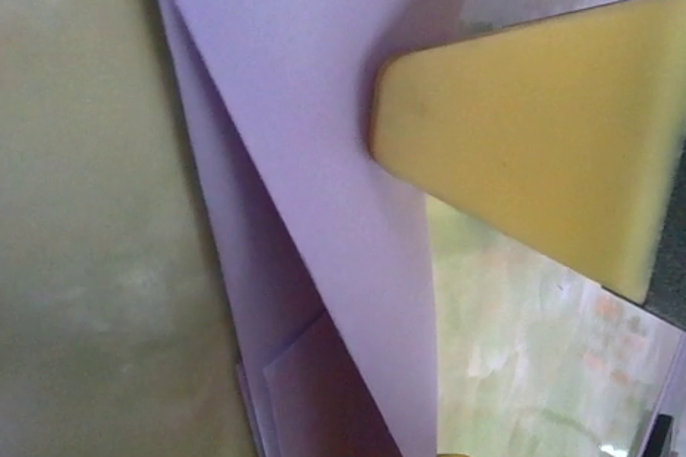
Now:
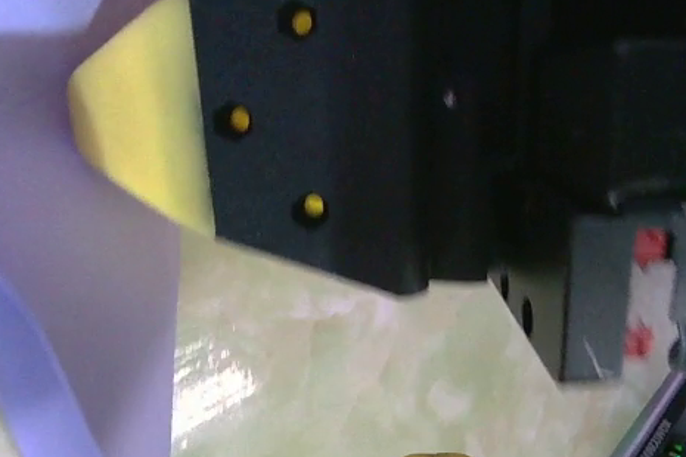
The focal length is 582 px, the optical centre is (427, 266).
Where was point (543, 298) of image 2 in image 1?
moved
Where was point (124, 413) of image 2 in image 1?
out of view
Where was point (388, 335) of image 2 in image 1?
[519, 393]
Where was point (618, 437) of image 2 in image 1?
out of view
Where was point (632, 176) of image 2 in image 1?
moved
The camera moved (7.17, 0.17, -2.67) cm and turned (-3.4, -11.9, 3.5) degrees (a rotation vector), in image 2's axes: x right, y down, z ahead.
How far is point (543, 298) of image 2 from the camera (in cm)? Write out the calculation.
Match in image 1: it moved, so can't triangulate
Depth ≈ 8.2 cm
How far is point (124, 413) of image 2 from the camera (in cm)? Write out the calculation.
Match in image 1: out of view, so can't triangulate
Depth ≈ 12.2 cm
